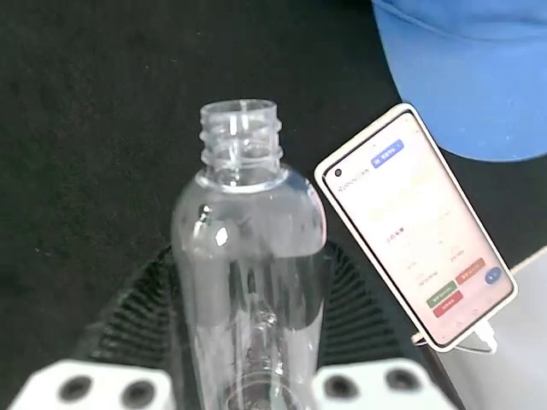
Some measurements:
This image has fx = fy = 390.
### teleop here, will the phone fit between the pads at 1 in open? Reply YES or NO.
NO

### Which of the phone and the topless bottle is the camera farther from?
the phone

